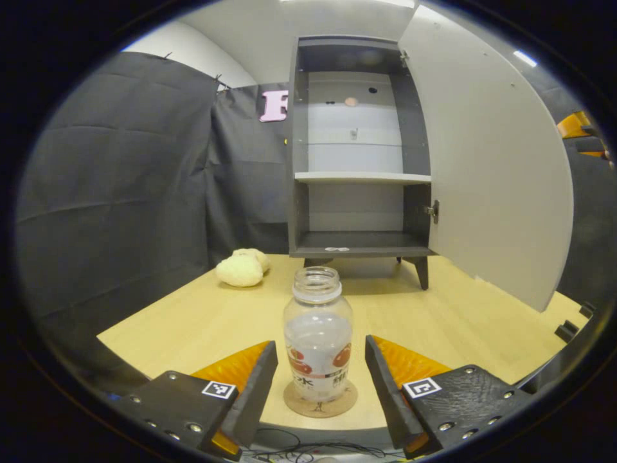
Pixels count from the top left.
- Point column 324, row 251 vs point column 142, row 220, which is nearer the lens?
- point column 324, row 251
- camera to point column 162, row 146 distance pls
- 846 millimetres
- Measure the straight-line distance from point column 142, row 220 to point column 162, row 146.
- 486 millimetres
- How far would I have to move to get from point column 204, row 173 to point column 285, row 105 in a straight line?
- 807 millimetres
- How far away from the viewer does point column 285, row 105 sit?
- 1249 millimetres
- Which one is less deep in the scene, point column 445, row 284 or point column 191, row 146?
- point column 445, row 284
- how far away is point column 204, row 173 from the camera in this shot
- 1214 millimetres
